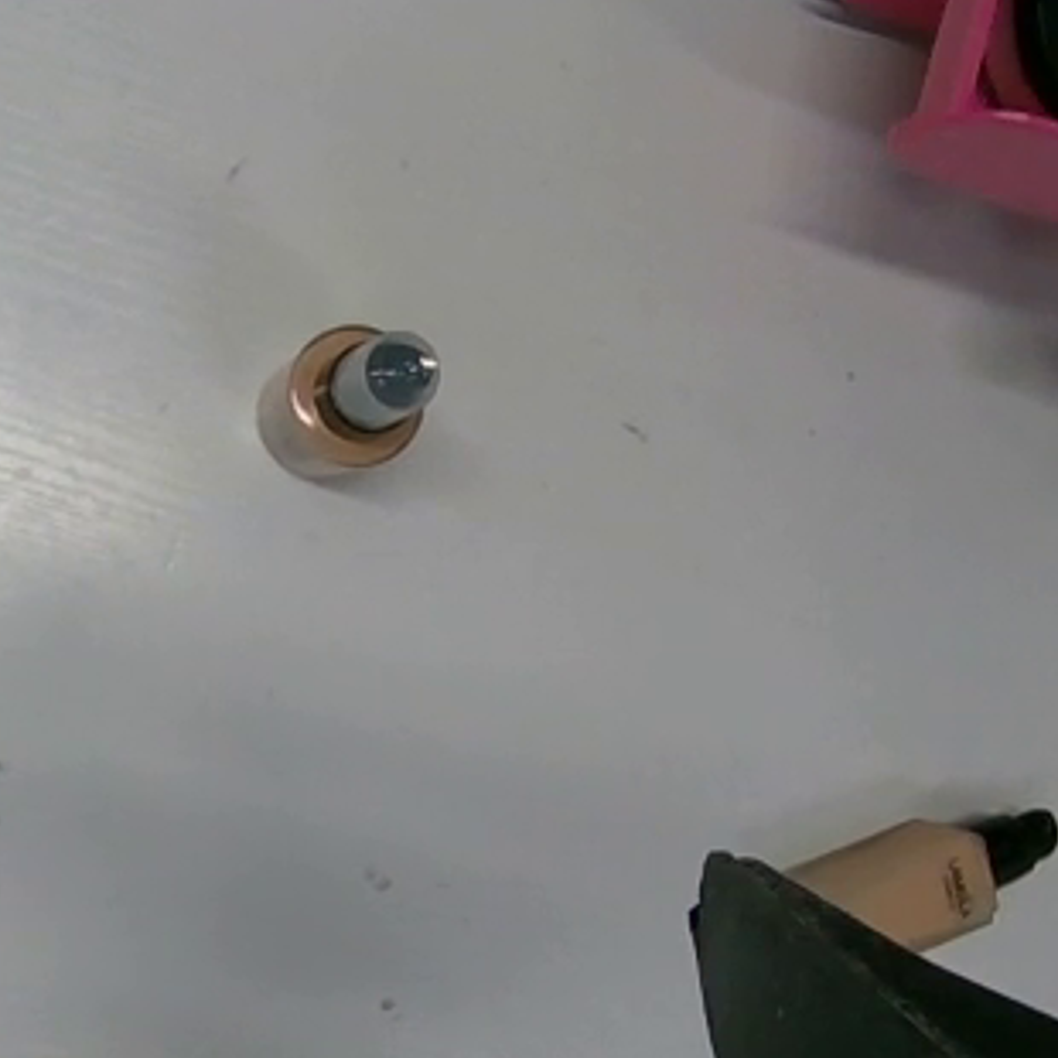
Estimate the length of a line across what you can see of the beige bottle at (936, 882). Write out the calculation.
Physical size ≈ 3.8 cm
Opposite edges: (913, 823), (957, 934)
Apparent size = √((957 - 913)² + (934 - 823)²) = 119 px
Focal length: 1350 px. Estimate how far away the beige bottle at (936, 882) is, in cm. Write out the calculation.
Distance from the camera = focal length × physical size / apparent size = 1350 × 3.8 / 119 = 43.1 cm
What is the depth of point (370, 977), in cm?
41.7
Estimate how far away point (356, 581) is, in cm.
40.2
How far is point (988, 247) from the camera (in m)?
0.440
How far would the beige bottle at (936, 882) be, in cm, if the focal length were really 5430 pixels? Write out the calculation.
Distance from the camera = focal length × physical size / apparent size = 5430 × 3.8 / 119 = 173.4 cm
